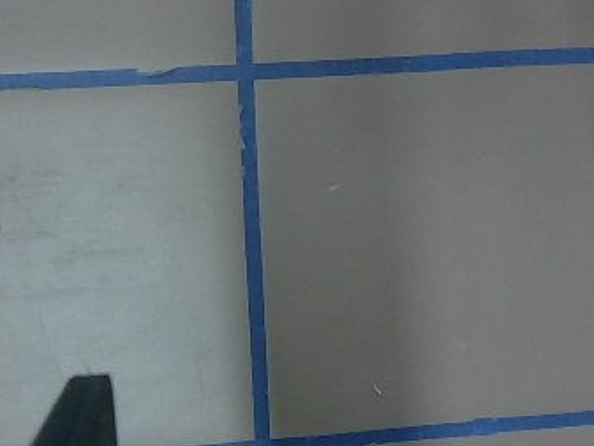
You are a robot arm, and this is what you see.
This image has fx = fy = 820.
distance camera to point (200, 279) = 503 mm.
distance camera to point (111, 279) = 498 mm.
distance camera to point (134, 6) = 478 mm.
